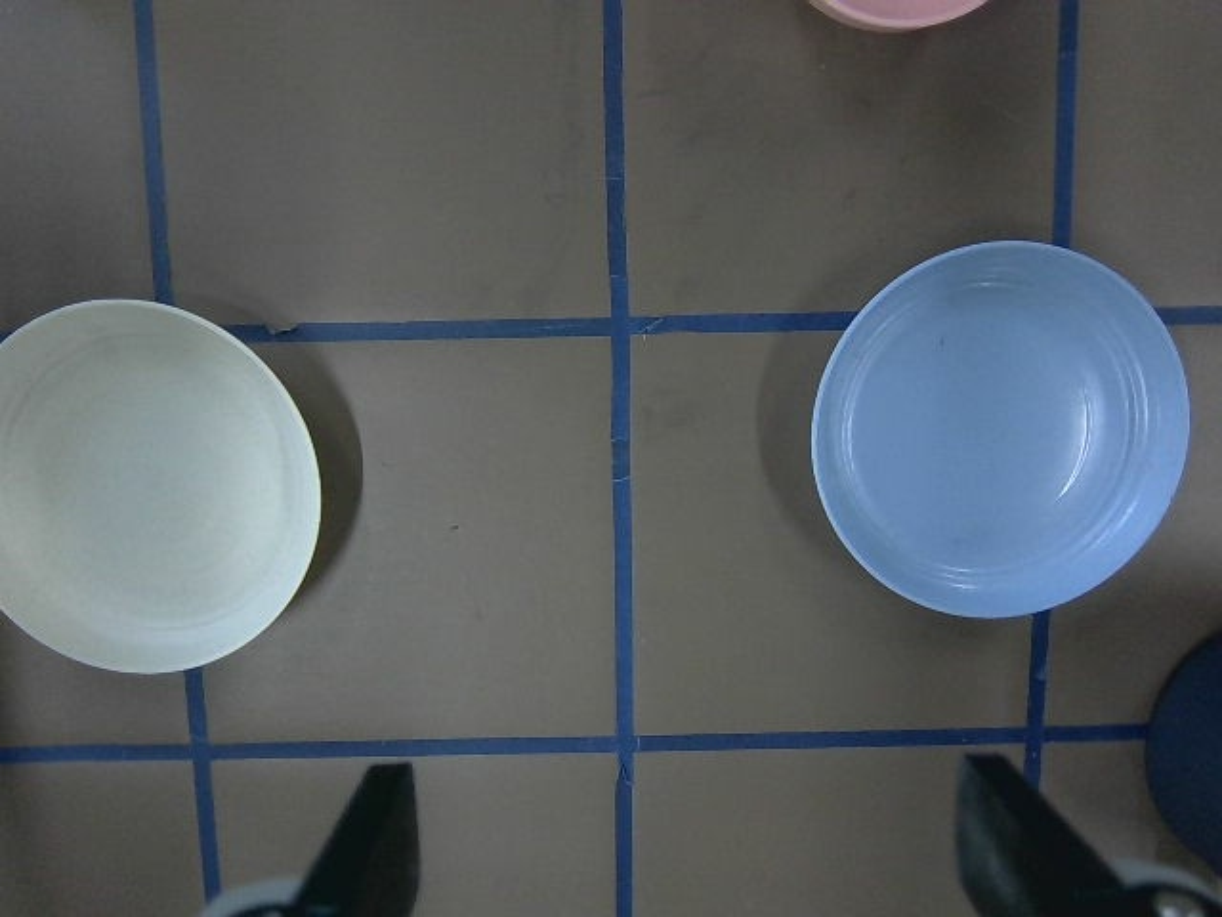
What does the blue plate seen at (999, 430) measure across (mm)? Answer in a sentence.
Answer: The blue plate seen at (999, 430) measures 199 millimeters across.
